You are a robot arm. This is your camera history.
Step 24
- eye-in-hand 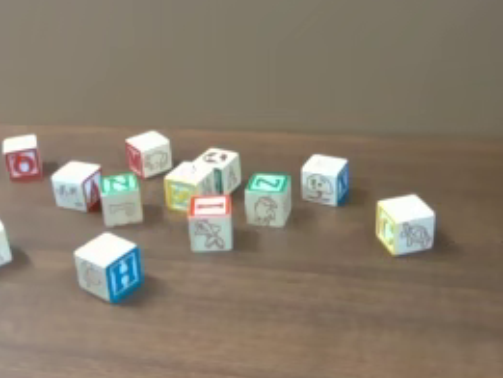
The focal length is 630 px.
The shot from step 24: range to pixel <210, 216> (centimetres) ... 45
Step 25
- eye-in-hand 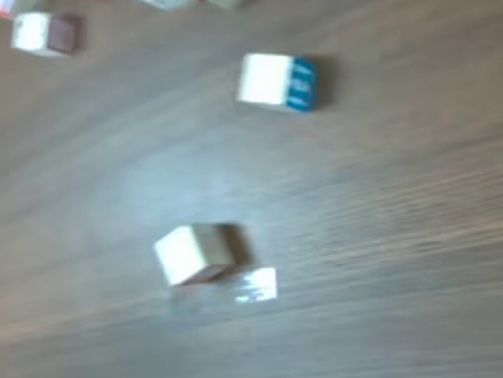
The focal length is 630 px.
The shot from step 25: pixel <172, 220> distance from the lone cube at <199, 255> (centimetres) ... 6
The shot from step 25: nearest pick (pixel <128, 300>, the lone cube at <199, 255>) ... lone cube at <199, 255>
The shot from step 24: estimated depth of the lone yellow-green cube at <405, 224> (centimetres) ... 44
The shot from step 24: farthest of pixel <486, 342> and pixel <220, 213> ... pixel <220, 213>
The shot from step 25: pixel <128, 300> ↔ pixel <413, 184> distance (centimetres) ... 23
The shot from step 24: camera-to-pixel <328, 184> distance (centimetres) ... 50
